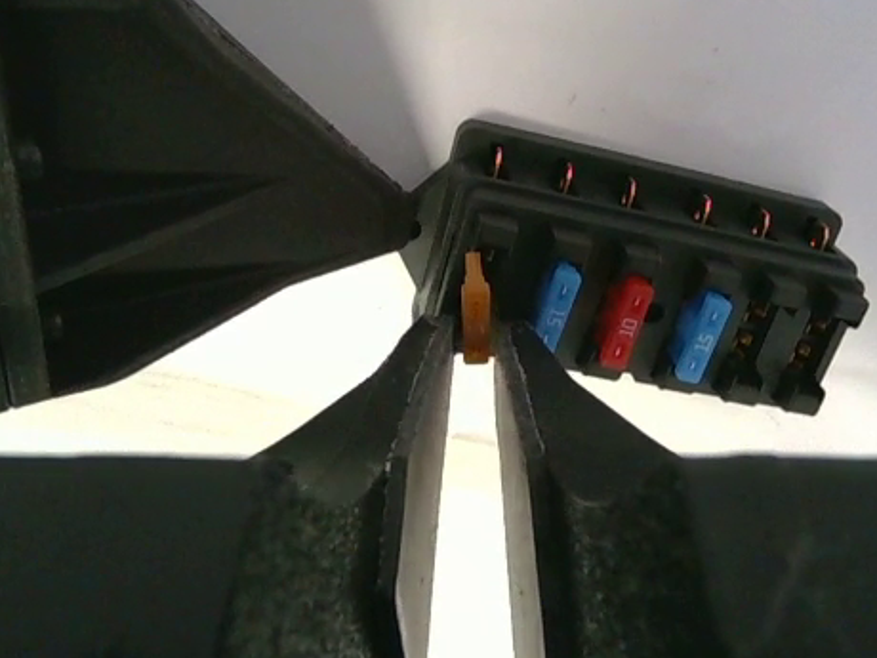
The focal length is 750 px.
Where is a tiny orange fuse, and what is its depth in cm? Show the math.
Location: (473, 300)
Edge pixels: (476, 252), (476, 363)
Size in the image = 363 - 252 = 111 px
True size ≈ 2.2 cm
Distance from the camera = focal length * true size / size in the image = 750 * 2.2 / 111 = 14.9 cm
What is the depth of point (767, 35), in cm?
16.7
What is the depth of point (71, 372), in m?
0.12
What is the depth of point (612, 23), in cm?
16.3
